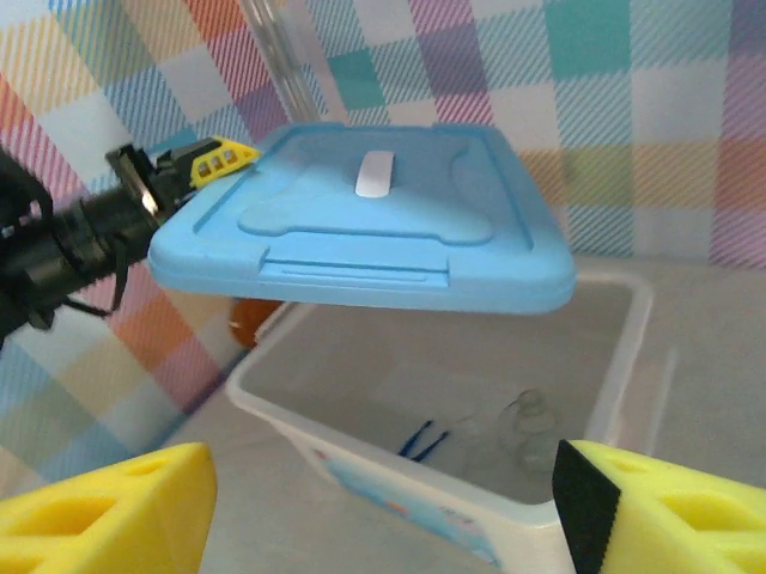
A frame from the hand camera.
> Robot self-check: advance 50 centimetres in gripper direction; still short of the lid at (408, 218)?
no
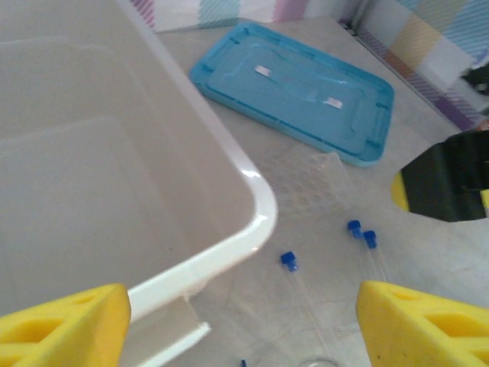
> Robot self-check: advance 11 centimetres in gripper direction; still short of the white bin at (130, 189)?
yes
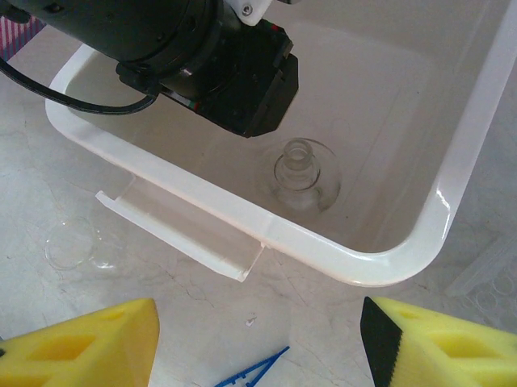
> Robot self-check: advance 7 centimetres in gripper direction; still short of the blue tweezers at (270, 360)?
yes
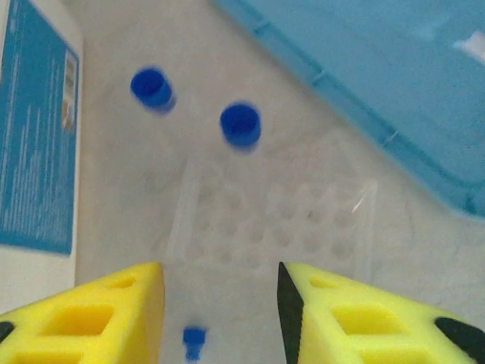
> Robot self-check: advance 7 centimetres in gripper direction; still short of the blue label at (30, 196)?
yes
